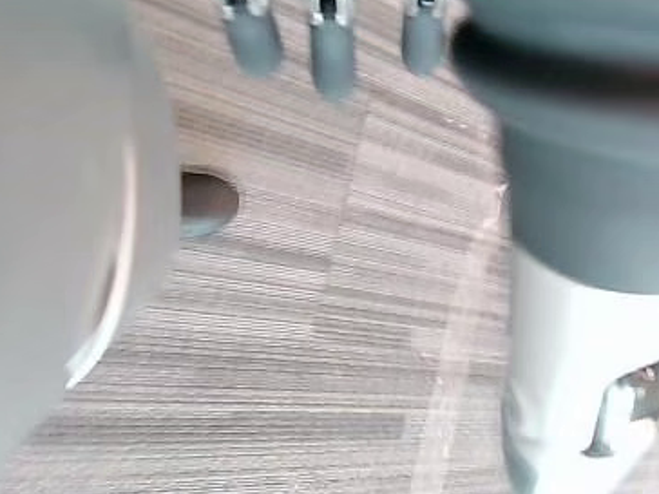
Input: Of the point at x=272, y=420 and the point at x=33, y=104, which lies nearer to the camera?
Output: point at x=33, y=104
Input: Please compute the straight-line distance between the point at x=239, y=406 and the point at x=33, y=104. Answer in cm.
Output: 50.6
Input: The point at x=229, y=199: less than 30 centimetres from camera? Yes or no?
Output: no
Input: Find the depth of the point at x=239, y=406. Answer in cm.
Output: 59.9
